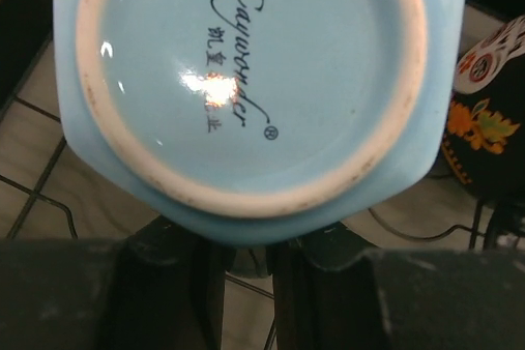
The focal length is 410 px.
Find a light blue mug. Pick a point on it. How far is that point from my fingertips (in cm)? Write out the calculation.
Where the fingertips would meet: at (249, 171), depth ≈ 14.9 cm
Light blue mug: at (258, 21), depth ≈ 7.1 cm
Forward = object depth - fingertip depth = 7.1 - 14.9 = -7.8 cm
Right of the fingertips ≈ 0.1 cm
Down from the fingertips ≈ -3.6 cm
Total distance = sqrt(forward^2 + right^2 + down^2) = sqrt((-7.8)^2 + 0.1^2 + (-3.6)^2) = 8.6 cm
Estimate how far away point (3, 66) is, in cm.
18.3
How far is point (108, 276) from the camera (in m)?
0.03
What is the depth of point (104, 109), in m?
0.07
